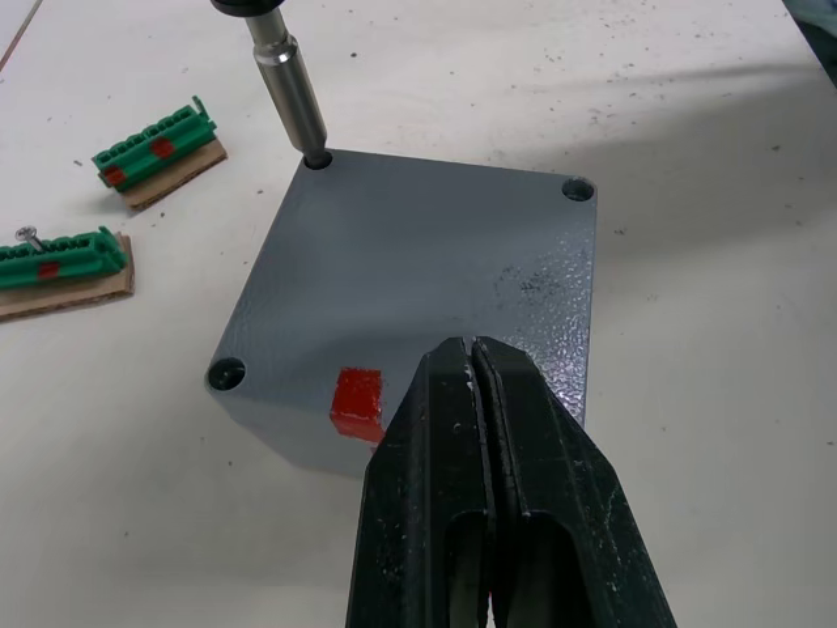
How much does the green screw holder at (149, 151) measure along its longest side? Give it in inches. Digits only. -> 1.9
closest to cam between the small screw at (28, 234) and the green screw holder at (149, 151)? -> small screw
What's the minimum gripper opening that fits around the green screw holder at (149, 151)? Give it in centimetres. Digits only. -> 1.6
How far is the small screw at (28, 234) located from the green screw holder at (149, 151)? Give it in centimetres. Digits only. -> 5.3
